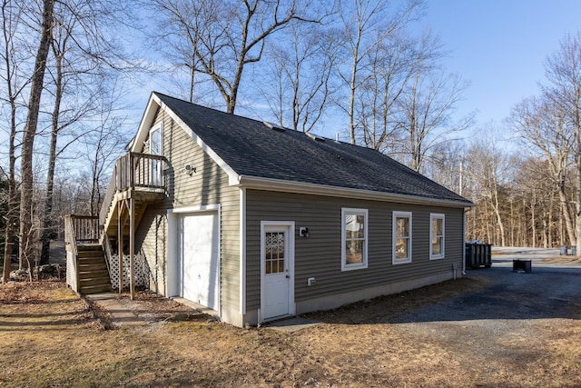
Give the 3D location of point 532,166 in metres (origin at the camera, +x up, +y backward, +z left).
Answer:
(2.34, -29.83, -20.81)

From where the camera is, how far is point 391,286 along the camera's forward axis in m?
10.4

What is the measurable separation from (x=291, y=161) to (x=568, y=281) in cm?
1180

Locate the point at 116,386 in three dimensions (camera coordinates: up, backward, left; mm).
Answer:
(-2465, -4441, 2226)

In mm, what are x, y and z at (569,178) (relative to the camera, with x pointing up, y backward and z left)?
(1351, -30359, -24436)

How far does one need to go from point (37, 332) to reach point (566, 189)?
1561 inches

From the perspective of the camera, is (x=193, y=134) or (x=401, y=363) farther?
(x=193, y=134)

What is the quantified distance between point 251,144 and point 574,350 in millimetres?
7804

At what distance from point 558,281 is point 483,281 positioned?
278cm

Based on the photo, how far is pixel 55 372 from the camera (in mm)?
4859

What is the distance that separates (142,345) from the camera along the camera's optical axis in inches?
234

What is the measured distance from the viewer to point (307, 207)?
8.09 m

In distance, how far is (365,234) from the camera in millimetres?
9492

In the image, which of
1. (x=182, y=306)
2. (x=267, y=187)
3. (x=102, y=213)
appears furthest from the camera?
(x=102, y=213)

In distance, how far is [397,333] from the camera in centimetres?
677

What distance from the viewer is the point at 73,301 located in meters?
9.32

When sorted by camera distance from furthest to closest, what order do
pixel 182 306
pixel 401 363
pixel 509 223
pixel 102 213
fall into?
pixel 509 223
pixel 102 213
pixel 182 306
pixel 401 363

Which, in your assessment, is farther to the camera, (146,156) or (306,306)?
(146,156)

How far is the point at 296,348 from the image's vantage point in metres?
5.89

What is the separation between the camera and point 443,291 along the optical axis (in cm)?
1102

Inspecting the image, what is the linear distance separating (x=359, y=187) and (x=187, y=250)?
496cm

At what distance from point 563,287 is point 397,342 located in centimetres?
903

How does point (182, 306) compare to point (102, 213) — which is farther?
point (102, 213)
